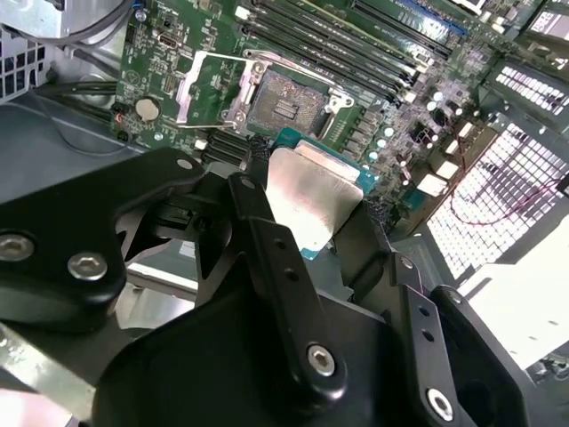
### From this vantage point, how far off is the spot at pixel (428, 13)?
The spot at pixel (428, 13) lies at roughly 265 mm from the camera.

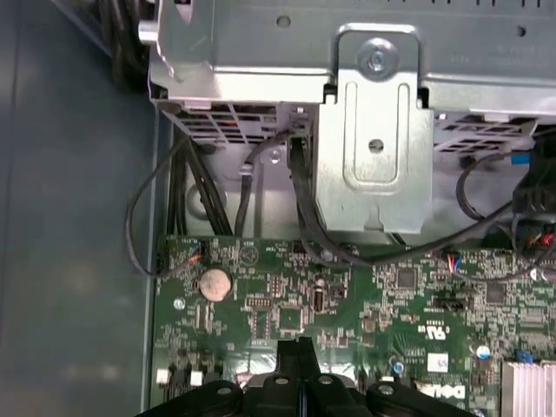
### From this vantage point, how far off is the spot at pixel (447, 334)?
The spot at pixel (447, 334) lies at roughly 221 mm from the camera.

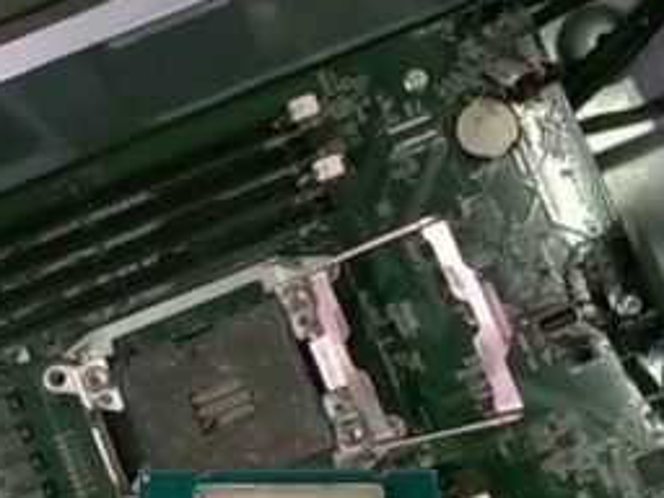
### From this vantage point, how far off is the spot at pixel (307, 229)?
The spot at pixel (307, 229) lies at roughly 339 mm from the camera.

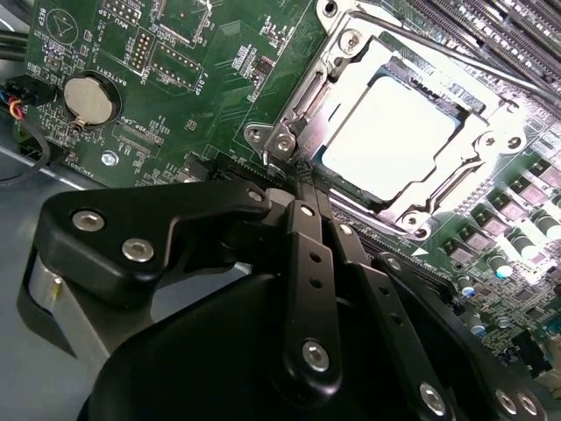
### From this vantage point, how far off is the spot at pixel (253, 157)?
The spot at pixel (253, 157) lies at roughly 157 mm from the camera.

